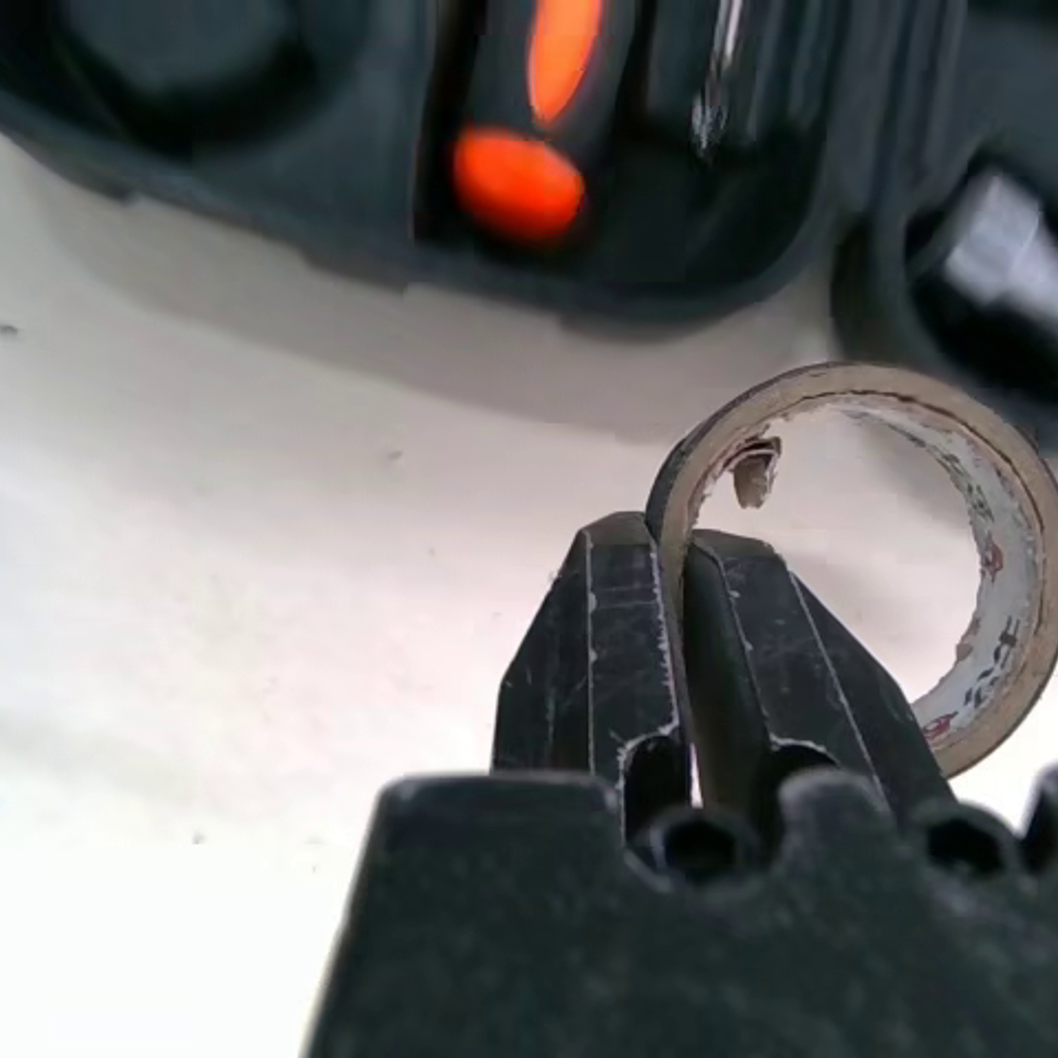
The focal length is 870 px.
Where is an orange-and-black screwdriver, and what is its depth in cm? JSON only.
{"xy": [554, 56], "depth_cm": 13.3}
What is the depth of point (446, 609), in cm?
14.9
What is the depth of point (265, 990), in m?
0.138
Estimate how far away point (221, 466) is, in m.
0.142
